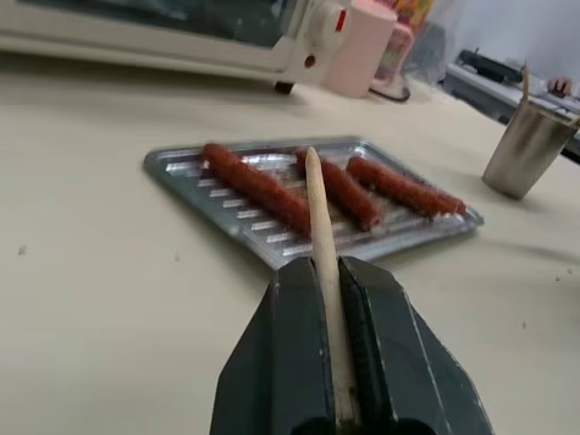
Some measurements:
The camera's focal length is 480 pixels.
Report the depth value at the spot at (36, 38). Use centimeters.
31.2 centimeters.
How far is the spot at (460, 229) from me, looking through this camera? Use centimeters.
36.0 centimeters.
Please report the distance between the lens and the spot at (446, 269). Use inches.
12.2 inches.
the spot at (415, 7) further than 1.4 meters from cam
No.
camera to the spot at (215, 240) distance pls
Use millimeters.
247 millimeters.
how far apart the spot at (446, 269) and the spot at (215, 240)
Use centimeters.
15.4 centimeters.
